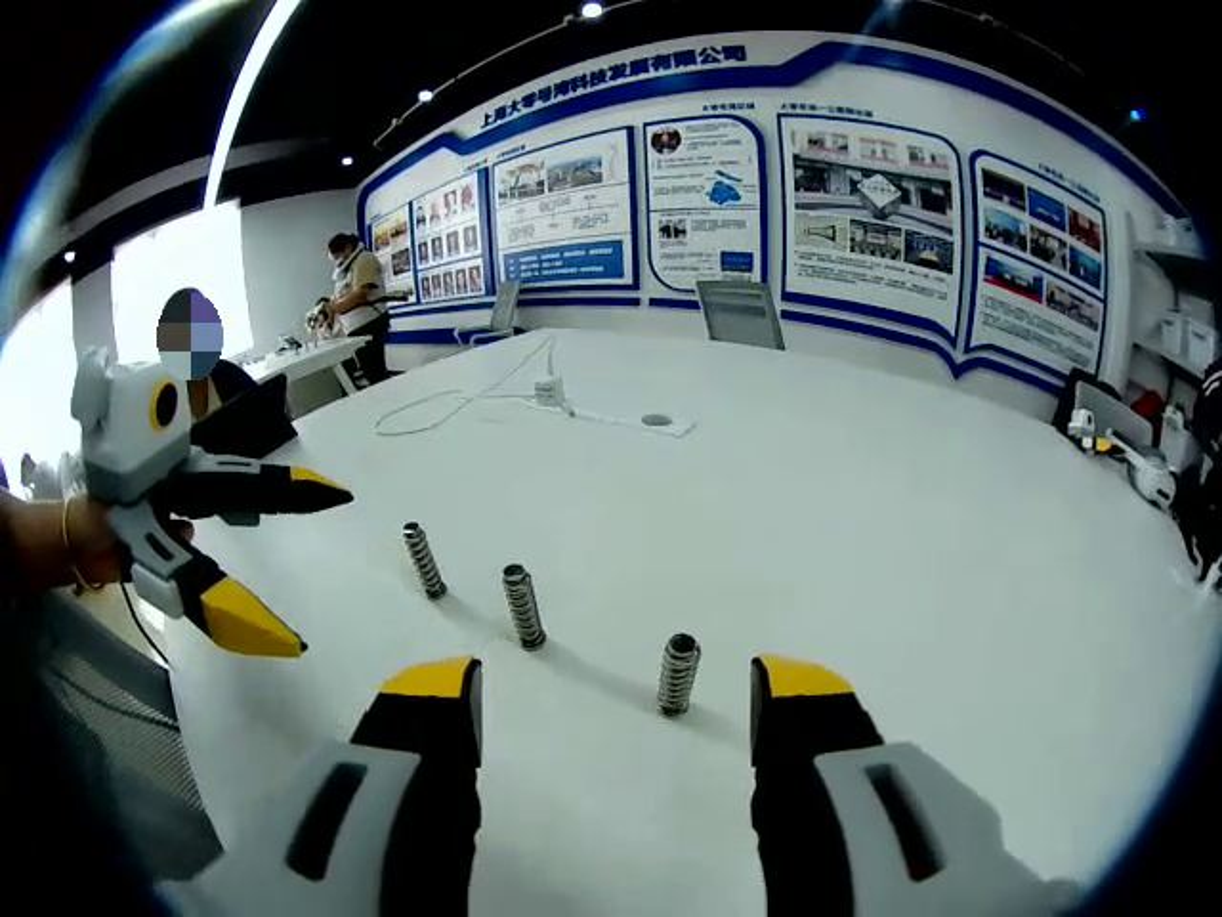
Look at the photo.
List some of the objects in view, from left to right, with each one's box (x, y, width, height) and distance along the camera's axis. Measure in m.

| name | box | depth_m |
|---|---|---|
| white desk | [244, 336, 125, 59] | 1.605 |
| blue white wall poster | [370, 204, 44, 98] | 3.138 |
| metal spring | [403, 522, 44, 78] | 0.226 |
| blue white wall poster | [412, 172, 77, 130] | 2.776 |
| grey office chair | [453, 281, 68, 67] | 2.549 |
| blue white wall poster | [493, 128, 143, 159] | 2.195 |
| metal spring | [502, 564, 44, 87] | 0.192 |
| white charger adapter | [535, 374, 30, 35] | 0.553 |
| blue white wall poster | [643, 117, 121, 175] | 1.668 |
| metal spring | [657, 632, 44, 84] | 0.150 |
| grey office chair | [697, 281, 88, 69] | 1.419 |

